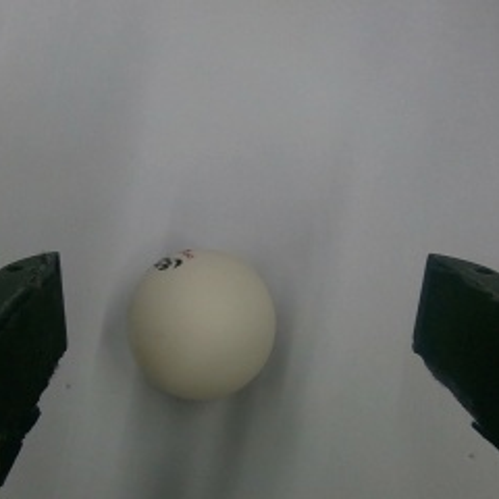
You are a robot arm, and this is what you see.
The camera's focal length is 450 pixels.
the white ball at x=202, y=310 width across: 4 centimeters
